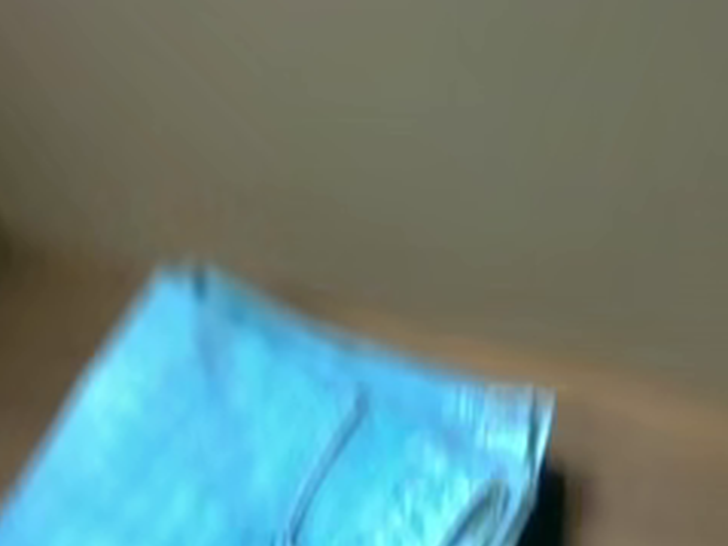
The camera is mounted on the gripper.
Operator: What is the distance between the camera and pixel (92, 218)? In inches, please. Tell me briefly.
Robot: The z-distance from the camera to pixel (92, 218) is 29.7 in.
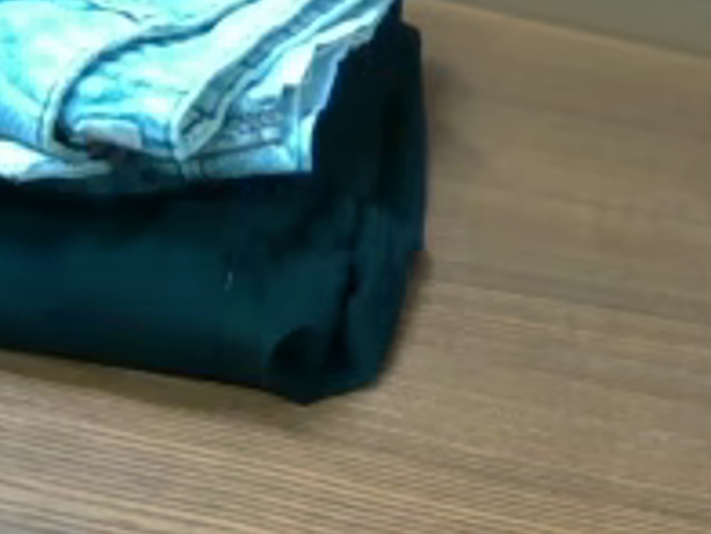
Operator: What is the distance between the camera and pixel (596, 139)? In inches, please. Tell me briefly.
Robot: The z-distance from the camera to pixel (596, 139) is 20.2 in.
